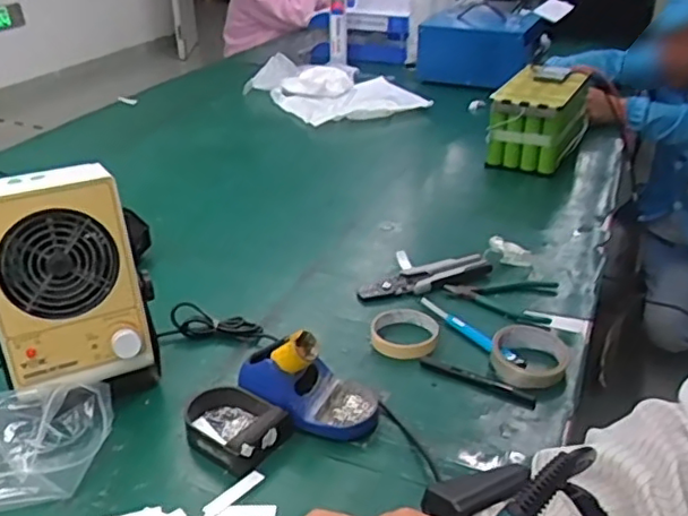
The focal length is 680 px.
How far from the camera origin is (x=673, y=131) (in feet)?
4.989

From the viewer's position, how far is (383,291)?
0.926 metres

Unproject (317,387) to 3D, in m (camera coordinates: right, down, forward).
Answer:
(-0.028, 0.139, 0.727)

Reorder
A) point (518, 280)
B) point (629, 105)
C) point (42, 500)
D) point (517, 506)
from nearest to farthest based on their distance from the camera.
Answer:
point (517, 506) → point (42, 500) → point (518, 280) → point (629, 105)

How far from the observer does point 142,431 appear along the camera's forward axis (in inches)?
27.89

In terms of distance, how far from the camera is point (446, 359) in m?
0.796

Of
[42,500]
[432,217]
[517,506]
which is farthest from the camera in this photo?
[432,217]

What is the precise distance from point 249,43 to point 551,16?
109.0 cm

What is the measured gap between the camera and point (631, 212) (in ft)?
6.213

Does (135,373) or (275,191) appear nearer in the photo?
(135,373)

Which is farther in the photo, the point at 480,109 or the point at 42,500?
the point at 480,109

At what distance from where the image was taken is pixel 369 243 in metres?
1.081

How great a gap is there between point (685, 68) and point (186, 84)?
4.219 feet

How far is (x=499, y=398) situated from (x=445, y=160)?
2.559ft

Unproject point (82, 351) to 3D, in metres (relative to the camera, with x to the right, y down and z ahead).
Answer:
(-0.269, 0.096, 0.696)

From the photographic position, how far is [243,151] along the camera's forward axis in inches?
53.21

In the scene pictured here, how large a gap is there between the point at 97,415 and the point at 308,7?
181.7cm

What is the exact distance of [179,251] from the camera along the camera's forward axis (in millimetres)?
1044

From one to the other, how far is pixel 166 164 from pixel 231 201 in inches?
6.66

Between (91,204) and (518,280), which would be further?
(518,280)

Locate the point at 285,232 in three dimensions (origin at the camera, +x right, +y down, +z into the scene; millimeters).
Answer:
(-96, -42, 1119)

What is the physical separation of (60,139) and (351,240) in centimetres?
65.3

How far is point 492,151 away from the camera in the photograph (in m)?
1.319
